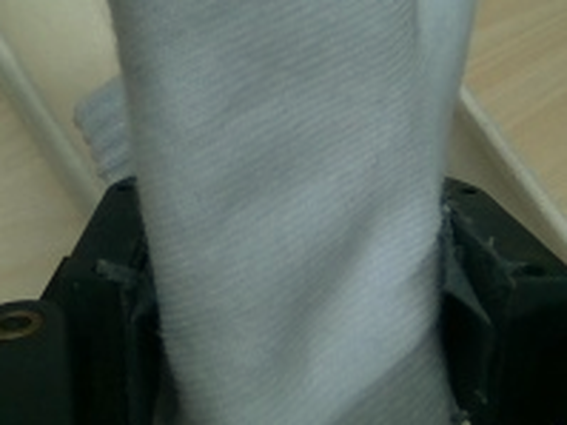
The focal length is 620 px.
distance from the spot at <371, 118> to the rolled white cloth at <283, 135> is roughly 0.4 inches
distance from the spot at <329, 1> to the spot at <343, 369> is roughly 1.7 inches
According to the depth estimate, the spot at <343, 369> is 3.0 inches from the camera.
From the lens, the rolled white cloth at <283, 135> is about 2.7 inches away.
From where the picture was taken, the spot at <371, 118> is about 2.9 inches away.
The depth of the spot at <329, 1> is 2.6 inches.
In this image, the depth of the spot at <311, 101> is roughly 2.7 inches.
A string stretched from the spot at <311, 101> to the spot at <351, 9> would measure 0.4 inches.
